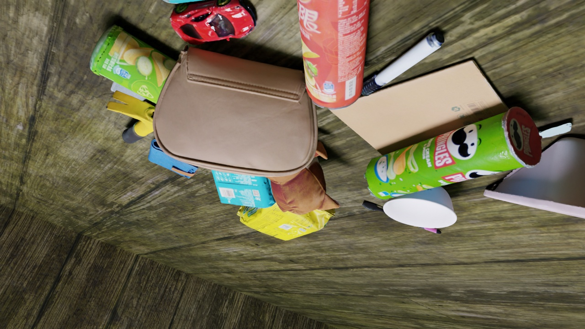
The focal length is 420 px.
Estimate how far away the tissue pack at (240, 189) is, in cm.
84.1
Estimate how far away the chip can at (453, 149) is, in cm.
56.9
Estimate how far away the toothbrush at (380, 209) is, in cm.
88.5
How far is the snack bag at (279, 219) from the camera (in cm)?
97.8
